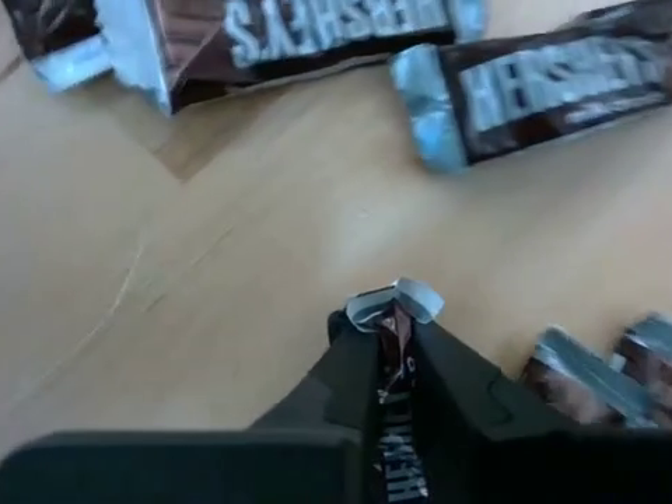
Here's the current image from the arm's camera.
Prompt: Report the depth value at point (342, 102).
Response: Approximately 11.3 centimeters.

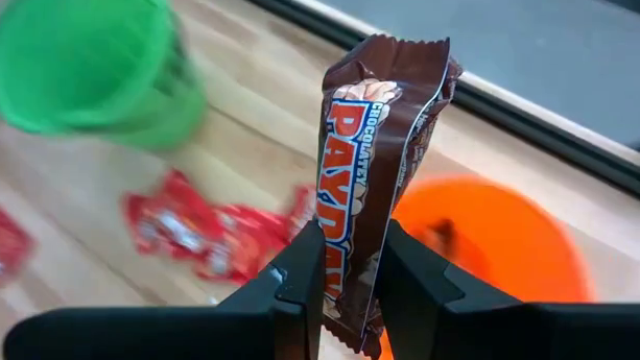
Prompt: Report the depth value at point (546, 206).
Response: Approximately 31.8 centimeters.

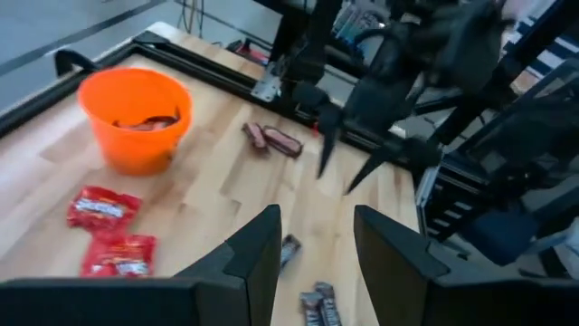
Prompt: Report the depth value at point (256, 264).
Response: Approximately 6.6 centimeters.

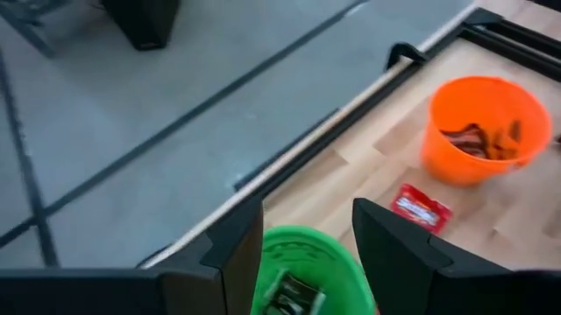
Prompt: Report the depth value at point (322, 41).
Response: Approximately 192.9 centimeters.

